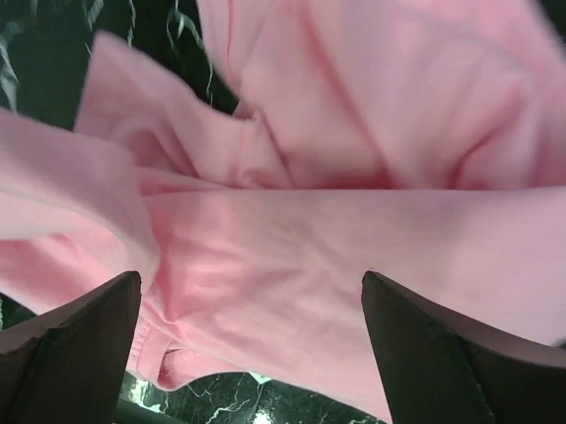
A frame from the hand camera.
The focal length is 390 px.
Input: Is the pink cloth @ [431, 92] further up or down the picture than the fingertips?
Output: In the picture, the pink cloth @ [431, 92] appears further up.
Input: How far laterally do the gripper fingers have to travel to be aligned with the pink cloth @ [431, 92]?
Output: Roughly 92 mm to the right.
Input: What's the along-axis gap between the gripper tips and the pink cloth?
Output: Close to 98 mm.
